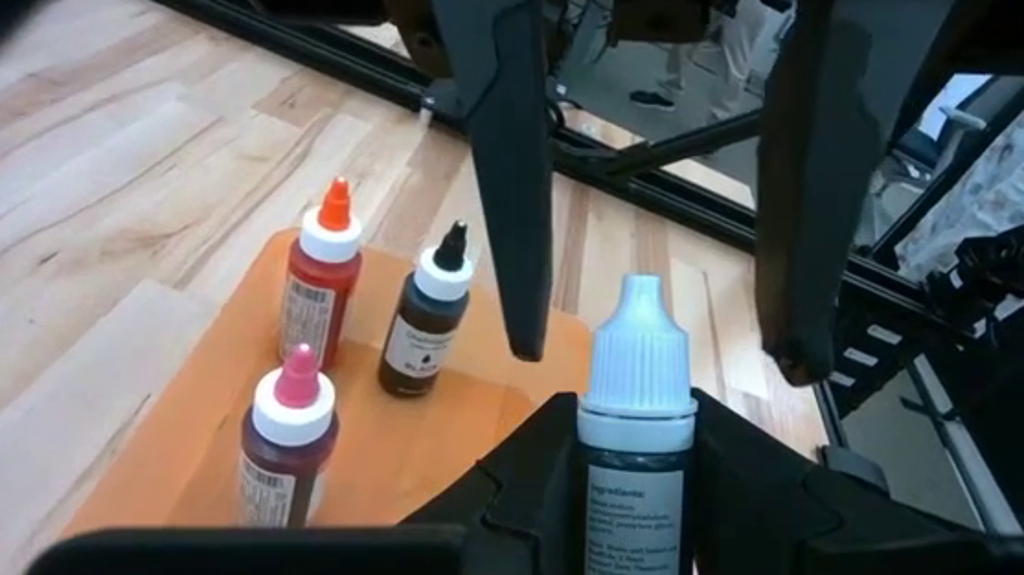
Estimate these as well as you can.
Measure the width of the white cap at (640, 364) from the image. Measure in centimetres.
approximately 1.4 cm
